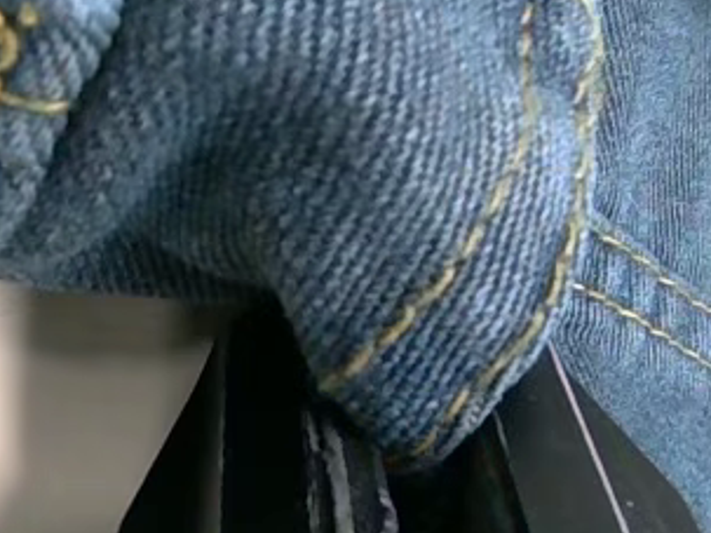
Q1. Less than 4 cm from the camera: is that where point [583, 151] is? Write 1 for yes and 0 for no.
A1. 0

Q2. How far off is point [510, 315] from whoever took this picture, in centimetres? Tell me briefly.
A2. Looking through the camera, point [510, 315] is about 6.6 cm away.

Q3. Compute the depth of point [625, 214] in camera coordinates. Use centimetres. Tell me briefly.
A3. Point [625, 214] sits 10.9 cm from the camera.

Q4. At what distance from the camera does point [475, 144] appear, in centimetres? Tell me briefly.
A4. In camera coordinates, point [475, 144] has a depth of 6.4 cm.

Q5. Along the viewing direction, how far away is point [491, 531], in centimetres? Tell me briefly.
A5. The estimated depth of point [491, 531] from the camera is 6.6 cm.

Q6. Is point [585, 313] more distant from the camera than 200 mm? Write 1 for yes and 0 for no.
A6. 0

